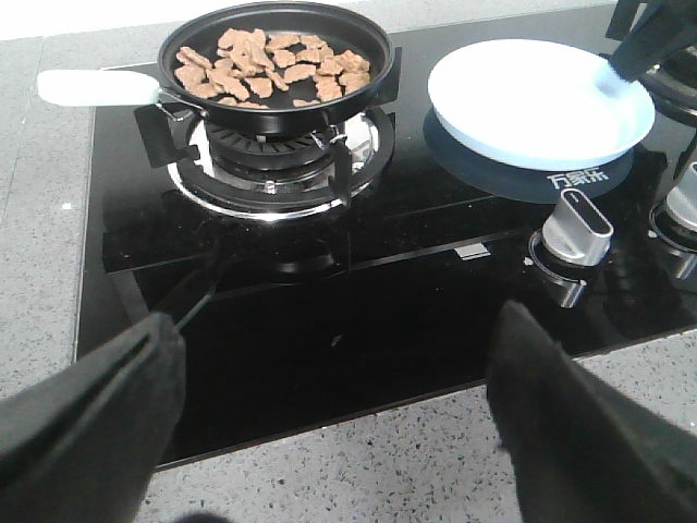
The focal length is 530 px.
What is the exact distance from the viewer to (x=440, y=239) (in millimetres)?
371

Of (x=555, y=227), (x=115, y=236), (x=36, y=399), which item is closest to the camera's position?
(x=36, y=399)

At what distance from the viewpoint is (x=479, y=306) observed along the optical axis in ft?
1.087

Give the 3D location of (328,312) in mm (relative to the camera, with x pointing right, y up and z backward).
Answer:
(-13, -46, -329)

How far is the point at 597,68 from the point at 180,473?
46.6 cm

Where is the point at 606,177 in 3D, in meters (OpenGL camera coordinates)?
(0.197, 0.046, -0.413)

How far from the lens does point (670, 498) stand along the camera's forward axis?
0.205 ft

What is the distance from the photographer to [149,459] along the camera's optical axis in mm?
93

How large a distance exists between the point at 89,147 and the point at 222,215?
0.155 m

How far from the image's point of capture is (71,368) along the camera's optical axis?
3.09 inches

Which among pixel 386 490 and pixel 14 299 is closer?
pixel 386 490

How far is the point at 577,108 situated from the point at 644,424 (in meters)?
0.450

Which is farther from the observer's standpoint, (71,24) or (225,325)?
(71,24)

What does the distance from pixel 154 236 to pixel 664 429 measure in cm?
35.3

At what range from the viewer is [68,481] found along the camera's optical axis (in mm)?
70

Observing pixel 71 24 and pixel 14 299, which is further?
pixel 71 24

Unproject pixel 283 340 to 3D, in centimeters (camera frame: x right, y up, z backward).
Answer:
(-3.9, -6.1, -31.5)

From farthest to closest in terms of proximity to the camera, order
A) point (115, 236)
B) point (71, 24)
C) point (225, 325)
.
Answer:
point (71, 24) → point (115, 236) → point (225, 325)

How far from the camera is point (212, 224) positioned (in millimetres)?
382

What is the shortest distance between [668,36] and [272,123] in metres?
0.295

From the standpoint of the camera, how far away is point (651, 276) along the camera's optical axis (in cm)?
34.6

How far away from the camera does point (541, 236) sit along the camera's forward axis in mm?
357

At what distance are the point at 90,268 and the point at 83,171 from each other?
0.112 meters
